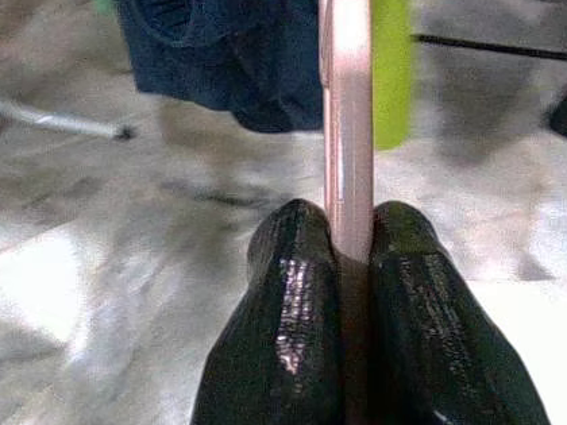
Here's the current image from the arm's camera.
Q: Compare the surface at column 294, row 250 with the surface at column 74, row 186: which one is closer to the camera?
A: The surface at column 294, row 250.
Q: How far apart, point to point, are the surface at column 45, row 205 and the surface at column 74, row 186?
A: It's about 6.2 cm.
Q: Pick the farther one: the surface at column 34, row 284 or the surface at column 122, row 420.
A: The more distant is the surface at column 34, row 284.
